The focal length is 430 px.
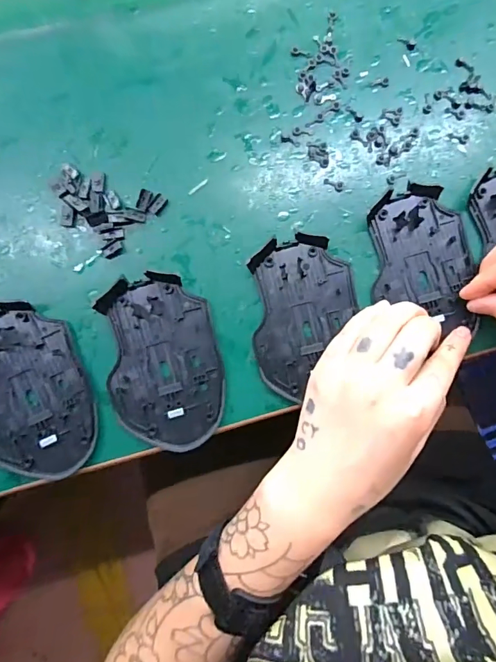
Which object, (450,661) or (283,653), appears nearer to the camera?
(450,661)

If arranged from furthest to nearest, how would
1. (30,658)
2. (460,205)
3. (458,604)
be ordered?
(30,658)
(460,205)
(458,604)

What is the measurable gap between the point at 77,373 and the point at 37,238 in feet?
0.314

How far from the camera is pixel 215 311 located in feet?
0.984

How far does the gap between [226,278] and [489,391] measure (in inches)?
20.34

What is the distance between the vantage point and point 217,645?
0.949ft

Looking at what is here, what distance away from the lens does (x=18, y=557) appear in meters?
1.031

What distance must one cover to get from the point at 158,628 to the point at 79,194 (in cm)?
29.4

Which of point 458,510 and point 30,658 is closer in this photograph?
point 458,510

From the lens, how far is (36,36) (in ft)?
1.026

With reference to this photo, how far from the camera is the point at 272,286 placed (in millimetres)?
295

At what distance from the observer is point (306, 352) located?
0.295 m

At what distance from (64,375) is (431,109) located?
12.45 inches

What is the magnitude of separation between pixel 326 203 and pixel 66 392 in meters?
0.218

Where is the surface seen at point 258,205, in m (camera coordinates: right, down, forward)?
(0.010, -0.089, 0.300)

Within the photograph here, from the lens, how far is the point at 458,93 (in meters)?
0.288

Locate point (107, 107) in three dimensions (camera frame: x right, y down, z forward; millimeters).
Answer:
(-96, -158, 308)

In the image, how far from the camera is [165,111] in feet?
0.999

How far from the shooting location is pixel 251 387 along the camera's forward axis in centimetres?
29.9

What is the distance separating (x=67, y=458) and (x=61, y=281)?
0.117 m

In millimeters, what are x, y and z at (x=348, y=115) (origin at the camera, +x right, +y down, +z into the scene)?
(73, -155, 293)

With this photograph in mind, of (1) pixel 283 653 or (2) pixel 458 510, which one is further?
(2) pixel 458 510

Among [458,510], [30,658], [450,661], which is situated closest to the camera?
[450,661]
